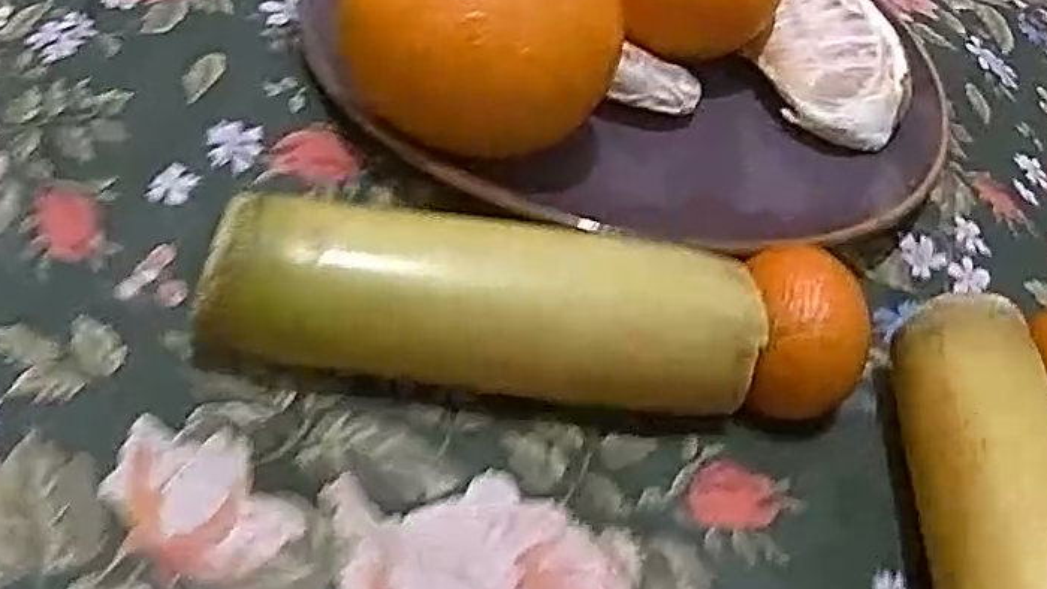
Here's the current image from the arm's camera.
**Question:** Suppose a straight sweep across the picture passes the small orange at (x=817, y=344) and then the long yellow fruit at (x=302, y=283). Does it end on the right or left side?
**Answer:** Left

**Question:** Which way would a fan aimed from the small orange at (x=817, y=344) at the long yellow fruit at (x=302, y=283) push the air, left or right as seen by the camera?
**Answer:** Left

